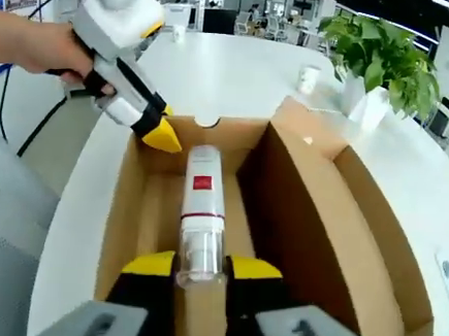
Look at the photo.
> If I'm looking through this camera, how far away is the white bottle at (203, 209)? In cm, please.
The white bottle at (203, 209) sits about 13.4 centimeters away.
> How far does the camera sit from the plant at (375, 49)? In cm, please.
Depth: 33.4 centimeters.
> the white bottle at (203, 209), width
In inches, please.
Approximately 1.1 inches.
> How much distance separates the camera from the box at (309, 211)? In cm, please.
Somewhere near 16.4 centimeters.
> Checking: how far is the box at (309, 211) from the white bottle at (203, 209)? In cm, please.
approx 9.5 centimeters
